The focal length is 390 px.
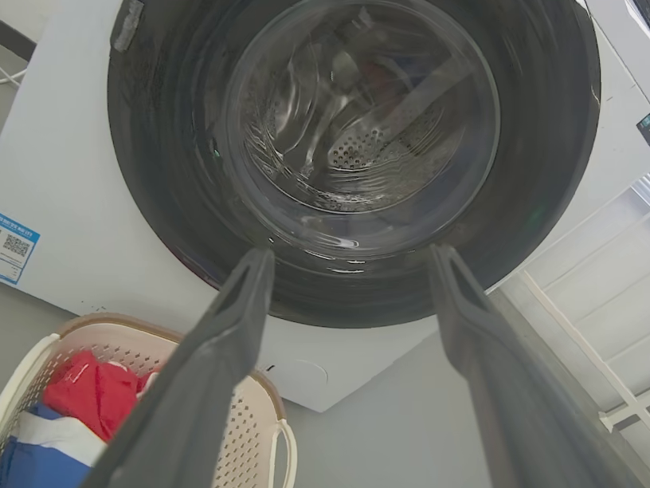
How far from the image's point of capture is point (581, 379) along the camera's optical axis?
5.779 ft

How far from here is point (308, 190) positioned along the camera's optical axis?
0.51m

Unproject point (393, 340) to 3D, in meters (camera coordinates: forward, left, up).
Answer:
(0.633, -0.111, -0.157)

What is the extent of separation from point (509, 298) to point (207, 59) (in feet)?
6.59

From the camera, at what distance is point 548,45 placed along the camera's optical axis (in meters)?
0.34

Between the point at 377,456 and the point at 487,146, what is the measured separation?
683 mm

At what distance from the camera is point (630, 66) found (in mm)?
382

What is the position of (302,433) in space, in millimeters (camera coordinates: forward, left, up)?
(743, 41, -349)

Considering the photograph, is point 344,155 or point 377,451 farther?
point 377,451

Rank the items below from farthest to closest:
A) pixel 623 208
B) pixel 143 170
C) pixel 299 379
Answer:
1. pixel 623 208
2. pixel 299 379
3. pixel 143 170

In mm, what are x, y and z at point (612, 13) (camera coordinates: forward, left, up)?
(356, -292, 236)

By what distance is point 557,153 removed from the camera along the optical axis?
0.39 m

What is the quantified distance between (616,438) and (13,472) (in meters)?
2.12

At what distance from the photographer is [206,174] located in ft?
1.47

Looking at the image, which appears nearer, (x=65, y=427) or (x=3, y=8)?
(x=65, y=427)

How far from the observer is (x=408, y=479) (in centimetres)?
82.6

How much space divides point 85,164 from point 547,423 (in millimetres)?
510

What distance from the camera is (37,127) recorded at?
43.3 cm

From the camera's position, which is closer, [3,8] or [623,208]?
[3,8]

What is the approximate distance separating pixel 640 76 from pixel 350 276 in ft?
1.35

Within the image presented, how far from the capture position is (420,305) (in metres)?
0.52

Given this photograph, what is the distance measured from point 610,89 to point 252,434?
62.8 cm

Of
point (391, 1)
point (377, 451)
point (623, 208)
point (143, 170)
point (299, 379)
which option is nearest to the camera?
point (391, 1)
